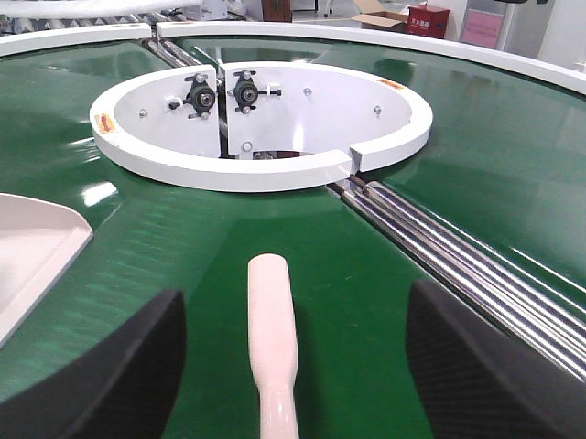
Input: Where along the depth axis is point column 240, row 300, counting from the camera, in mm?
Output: 467
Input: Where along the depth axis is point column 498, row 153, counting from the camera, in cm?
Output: 81.8
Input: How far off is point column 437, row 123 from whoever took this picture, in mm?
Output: 945
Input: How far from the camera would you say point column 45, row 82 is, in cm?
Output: 103.1
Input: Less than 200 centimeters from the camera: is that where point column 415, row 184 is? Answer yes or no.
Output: Yes
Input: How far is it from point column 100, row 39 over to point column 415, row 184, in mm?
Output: 1123
